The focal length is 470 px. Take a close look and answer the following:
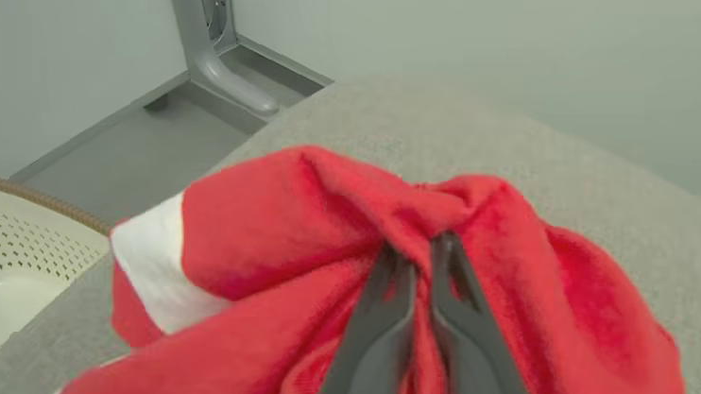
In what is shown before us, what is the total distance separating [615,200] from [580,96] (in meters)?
0.35

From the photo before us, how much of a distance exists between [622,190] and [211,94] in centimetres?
66.3

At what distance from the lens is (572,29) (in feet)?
1.73

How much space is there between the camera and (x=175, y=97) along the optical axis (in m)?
0.83

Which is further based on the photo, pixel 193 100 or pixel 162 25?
pixel 193 100

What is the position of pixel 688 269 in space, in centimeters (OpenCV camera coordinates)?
(18.9, 4.0, 23.6)

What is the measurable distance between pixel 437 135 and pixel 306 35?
53.9 cm

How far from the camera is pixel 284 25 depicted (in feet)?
2.60

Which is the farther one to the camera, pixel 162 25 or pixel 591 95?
pixel 162 25

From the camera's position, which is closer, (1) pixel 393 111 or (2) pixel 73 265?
(1) pixel 393 111

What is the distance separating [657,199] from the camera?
27.7 cm

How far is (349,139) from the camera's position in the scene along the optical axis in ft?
0.97

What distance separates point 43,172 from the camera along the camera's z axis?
68.4 centimetres

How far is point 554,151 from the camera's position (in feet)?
0.99

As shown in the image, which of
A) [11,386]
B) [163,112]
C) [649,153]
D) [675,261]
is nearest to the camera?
[11,386]

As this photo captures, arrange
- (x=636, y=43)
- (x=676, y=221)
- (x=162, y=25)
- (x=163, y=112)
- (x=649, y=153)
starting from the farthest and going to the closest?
(x=163, y=112), (x=162, y=25), (x=649, y=153), (x=636, y=43), (x=676, y=221)

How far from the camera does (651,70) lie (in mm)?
500

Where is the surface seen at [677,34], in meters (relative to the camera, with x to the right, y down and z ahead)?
(0.354, -0.178, 0.464)

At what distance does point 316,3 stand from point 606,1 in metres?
0.41

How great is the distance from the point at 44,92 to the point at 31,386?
492 millimetres

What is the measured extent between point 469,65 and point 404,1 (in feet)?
0.40

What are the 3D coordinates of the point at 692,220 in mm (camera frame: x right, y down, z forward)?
(215, 14, 266)

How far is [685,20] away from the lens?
17.86 inches
